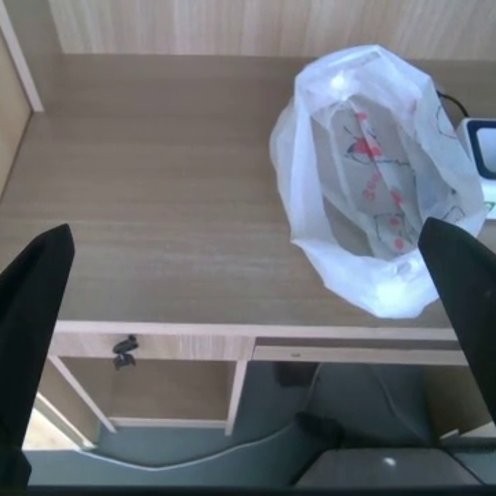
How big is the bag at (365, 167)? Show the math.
Physical size ≈ 29.1 cm
Edge pixels: (314, 63), (430, 300)
Size in the image = √((430 − 314)² + (300 − 63)²) = 264 px
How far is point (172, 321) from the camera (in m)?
0.46
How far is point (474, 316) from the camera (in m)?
0.10
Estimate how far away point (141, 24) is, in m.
0.67
